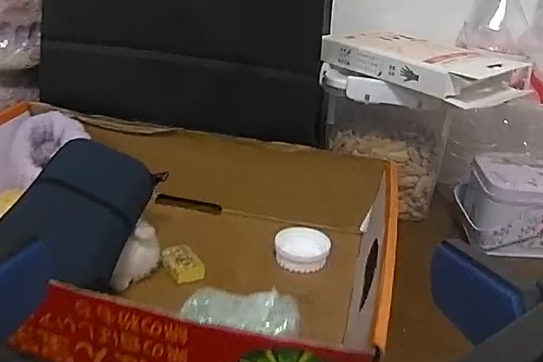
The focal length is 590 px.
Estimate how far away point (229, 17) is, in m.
0.47
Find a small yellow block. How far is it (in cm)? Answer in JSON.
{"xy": [181, 260], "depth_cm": 40.4}
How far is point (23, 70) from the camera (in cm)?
54.9
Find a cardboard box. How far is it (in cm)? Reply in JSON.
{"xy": [224, 196], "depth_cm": 49.4}
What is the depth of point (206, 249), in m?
0.44
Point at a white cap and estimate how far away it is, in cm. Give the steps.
Location: (304, 249)
Opposite edges: (275, 249), (330, 249)
Apparent span = 330 - 275 = 55 px
Actual span ≈ 4.0 cm
Distance = focal length * actual span / apparent span = 590 * 4.0 / 55 = 42.9 cm
